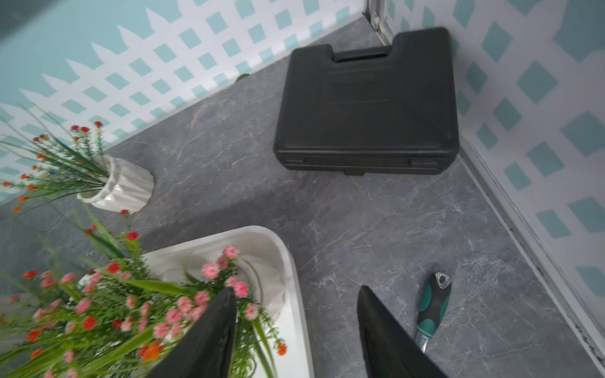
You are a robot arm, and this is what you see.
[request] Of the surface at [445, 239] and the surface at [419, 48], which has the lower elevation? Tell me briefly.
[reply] It's the surface at [445, 239].
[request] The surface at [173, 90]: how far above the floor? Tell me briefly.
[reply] It's 0.7 inches up.
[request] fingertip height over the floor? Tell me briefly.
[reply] I'd estimate 8.1 inches.
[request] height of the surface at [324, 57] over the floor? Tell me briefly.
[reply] It's 2.6 inches up.
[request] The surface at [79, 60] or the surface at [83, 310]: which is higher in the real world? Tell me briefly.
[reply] The surface at [83, 310] is higher.
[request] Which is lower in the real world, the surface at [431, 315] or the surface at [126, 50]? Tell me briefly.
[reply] The surface at [431, 315] is lower.
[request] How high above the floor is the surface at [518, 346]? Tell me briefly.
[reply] It's 0.0 inches up.
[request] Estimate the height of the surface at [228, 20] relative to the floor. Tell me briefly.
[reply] Its height is 3.2 inches.
